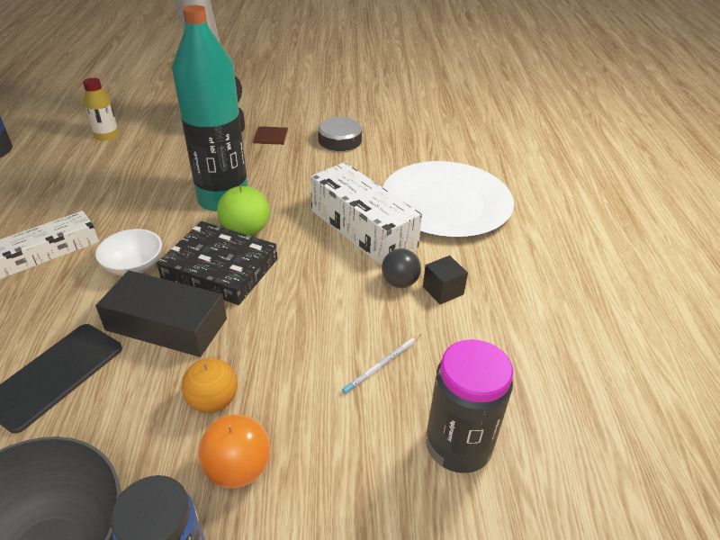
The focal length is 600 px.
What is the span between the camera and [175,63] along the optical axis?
2.798 feet

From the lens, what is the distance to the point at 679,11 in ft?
5.939

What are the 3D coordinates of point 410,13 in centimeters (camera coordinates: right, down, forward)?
(14.7, -74.2, 173.9)

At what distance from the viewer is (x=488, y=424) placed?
588 mm

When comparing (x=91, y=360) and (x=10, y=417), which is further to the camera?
(x=91, y=360)

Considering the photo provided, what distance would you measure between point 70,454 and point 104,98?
2.454 feet

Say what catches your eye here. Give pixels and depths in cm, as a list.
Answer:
- box (163, 312): 75.4 cm
- pen (379, 364): 75.1 cm
- tile (270, 135): 118.1 cm

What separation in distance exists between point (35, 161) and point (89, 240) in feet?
0.980

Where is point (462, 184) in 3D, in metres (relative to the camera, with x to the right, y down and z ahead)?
(0.182, -0.151, 1.066)

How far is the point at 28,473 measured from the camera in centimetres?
60.0

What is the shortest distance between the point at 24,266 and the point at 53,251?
4.4 centimetres

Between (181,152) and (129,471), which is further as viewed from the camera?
(181,152)

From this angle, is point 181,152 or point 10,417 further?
point 181,152

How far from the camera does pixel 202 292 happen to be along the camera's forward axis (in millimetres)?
783

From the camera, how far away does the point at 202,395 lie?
66.4 cm

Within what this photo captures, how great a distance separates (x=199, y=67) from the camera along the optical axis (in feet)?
2.758

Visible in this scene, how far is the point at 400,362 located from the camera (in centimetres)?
76.5

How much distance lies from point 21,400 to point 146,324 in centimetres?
16.1
